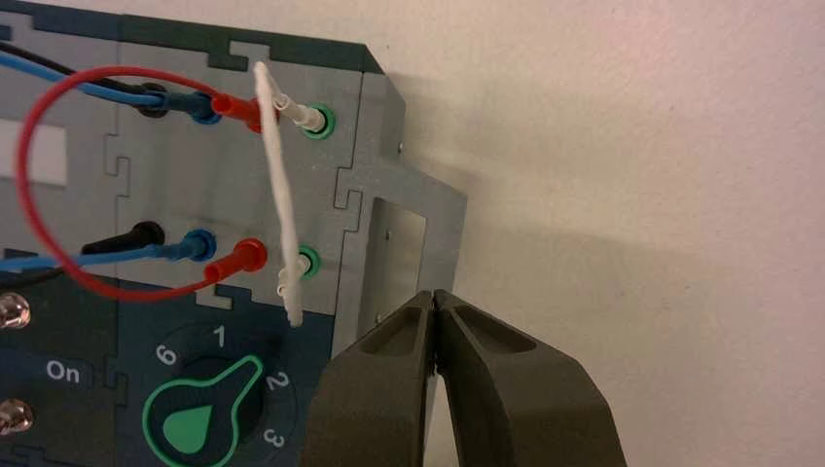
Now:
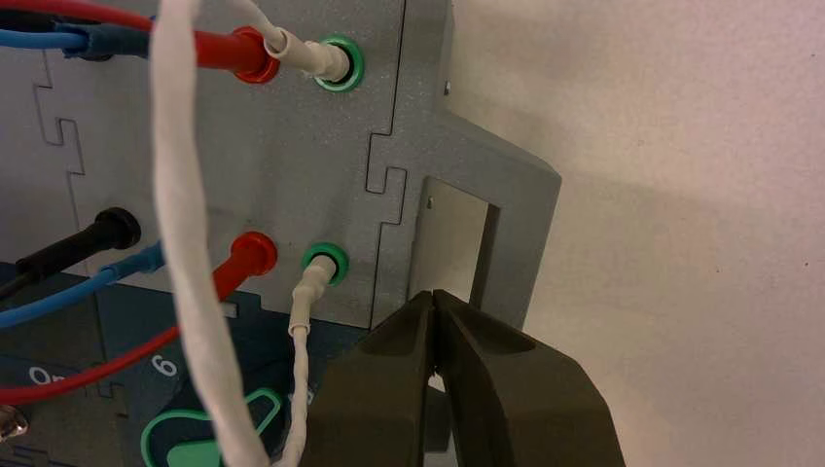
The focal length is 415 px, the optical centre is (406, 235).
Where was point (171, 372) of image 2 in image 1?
[171, 360]
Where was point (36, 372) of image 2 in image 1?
[53, 365]
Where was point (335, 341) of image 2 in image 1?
[307, 327]
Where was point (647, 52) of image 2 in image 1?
[546, 126]
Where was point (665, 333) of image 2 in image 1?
[588, 349]
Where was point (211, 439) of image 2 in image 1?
[204, 405]
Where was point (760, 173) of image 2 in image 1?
[640, 215]
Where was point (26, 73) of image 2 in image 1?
[101, 125]
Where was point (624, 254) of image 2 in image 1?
[547, 280]
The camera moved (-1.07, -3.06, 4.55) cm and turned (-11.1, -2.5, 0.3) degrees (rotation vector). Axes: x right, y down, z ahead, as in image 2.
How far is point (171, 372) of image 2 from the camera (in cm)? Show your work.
Match in image 1: (171, 360)
Lens distortion: small
Without the rotation = (171, 360) rotated by (11.1, 2.5, -0.3) degrees = (203, 275)
Shift in y = 275 - 372 = -97 px
Pixels from centre = 275 - 235 = 40 px
Depth = (focal length * move down - pixels from centre * move ahead) / shift = (415 * (-3.06) - 40 * 4.55) / (-97) = (-1269.9 - 182) / (-97) = -1451.9 / (-97) = 15.0 cm
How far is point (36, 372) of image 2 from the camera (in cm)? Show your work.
Match in image 1: (53, 365)
Lens distortion: small
Without the rotation = (53, 365) rotated by (11.1, 2.5, -0.3) degrees = (96, 280)
Shift in y = 280 - 372 = -92 px
Pixels from centre = 280 - 235 = 45 px
Depth = (focal length * move down - pixels from centre * move ahead) / shift = (415 * (-3.06) - 45 * 4.55) / (-92) = (-1269.9 - 204.75) / (-92) = -1474.65 / (-92) = 16.0 cm
